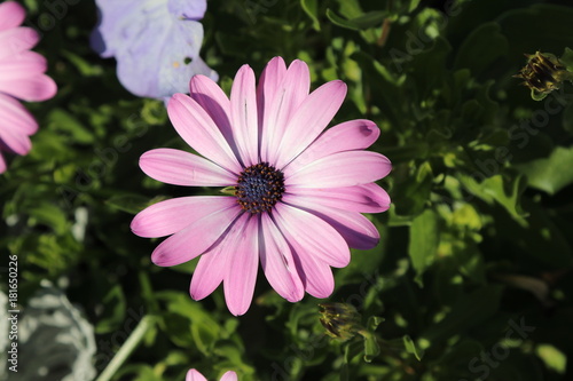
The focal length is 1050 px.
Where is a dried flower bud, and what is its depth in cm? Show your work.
Position in the image: (339, 319)
Edge pixels: (319, 306), (358, 330)
Apparent span = sqrt((358 - 319)**2 + (330 - 306)**2) = 46 px
Physical span ~ 1.1 cm
Depth = focal length * physical span / apparent span = 1050 * 1.1 / 46 = 25.1 cm
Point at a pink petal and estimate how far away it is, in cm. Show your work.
Position in the image: (177, 214)
Edge pixels: (131, 228), (234, 197)
Apparent span = sqrt((234 - 131)**2 + (228 - 197)**2) = 108 px
Physical span ~ 2.7 cm
Depth = focal length * physical span / apparent span = 1050 * 2.7 / 108 = 26.2 cm
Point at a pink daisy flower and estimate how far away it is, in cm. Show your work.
Position in the image: (266, 185)
Edge pixels: (190, 293), (344, 85)
Apparent span = sqrt((344 - 190)**2 + (293 - 85)**2) = 259 px
Physical span ~ 6.5 cm
Depth = focal length * physical span / apparent span = 1050 * 6.5 / 259 = 26.4 cm
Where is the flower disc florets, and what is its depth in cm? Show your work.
Position in the image: (259, 188)
Edge pixels: (242, 208), (274, 167)
Apparent span = sqrt((274 - 242)**2 + (208 - 167)**2) = 52 px
Physical span ~ 1.4 cm
Depth = focal length * physical span / apparent span = 1050 * 1.4 / 52 = 28.3 cm
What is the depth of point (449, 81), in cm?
30.1
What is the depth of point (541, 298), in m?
0.346
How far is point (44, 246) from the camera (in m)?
0.358
